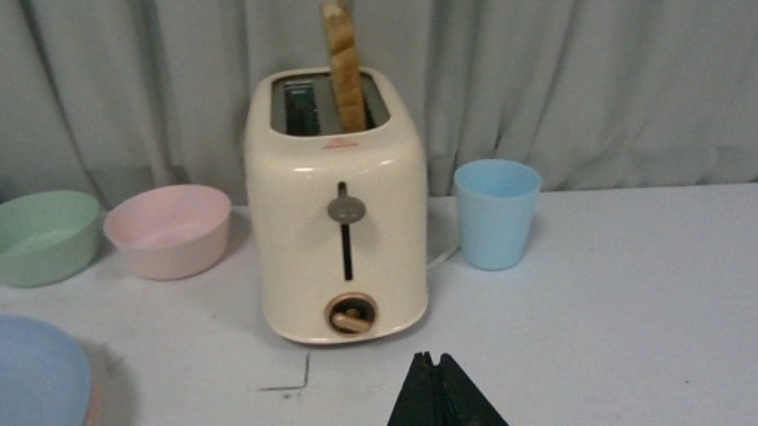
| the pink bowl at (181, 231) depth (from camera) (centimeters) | 60.4 |
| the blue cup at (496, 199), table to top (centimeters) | 8.0 |
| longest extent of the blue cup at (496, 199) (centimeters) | 10.7 |
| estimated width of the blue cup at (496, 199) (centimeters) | 6.5 |
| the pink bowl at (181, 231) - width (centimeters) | 11.3 |
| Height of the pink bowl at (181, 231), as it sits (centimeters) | 4.1 |
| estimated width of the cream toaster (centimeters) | 12.3 |
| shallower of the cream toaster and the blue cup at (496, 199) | cream toaster |
